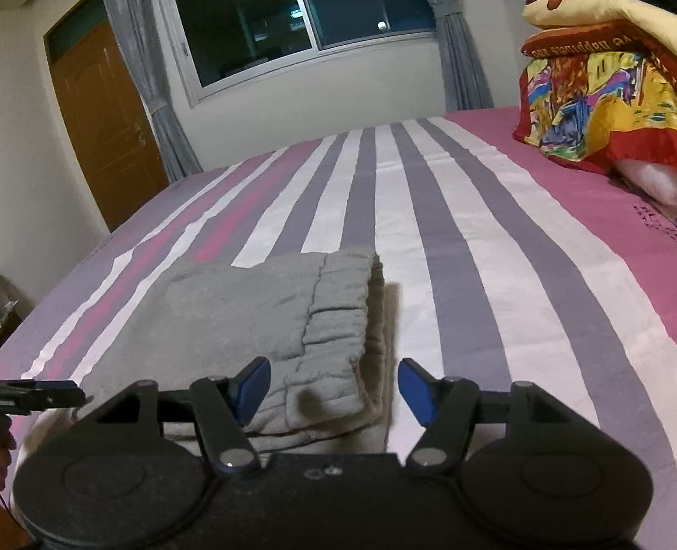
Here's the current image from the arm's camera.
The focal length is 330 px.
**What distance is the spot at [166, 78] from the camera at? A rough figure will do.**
about 163 centimeters

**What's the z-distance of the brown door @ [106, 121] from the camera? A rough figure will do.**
about 176 centimeters

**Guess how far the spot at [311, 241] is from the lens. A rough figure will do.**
about 45 centimeters

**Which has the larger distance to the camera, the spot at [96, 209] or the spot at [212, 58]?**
the spot at [96, 209]

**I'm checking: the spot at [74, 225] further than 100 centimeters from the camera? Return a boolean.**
true

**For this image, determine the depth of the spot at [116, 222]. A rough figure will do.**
about 224 centimeters

